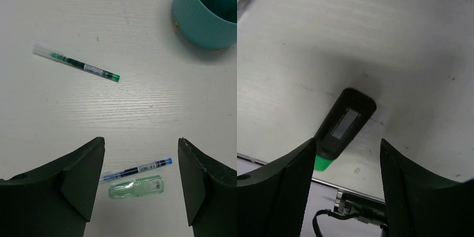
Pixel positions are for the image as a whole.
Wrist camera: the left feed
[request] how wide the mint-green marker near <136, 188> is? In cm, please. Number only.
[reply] 2.6
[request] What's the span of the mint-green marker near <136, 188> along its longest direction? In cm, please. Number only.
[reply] 8.8
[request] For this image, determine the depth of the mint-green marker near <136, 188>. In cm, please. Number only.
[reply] 30.5
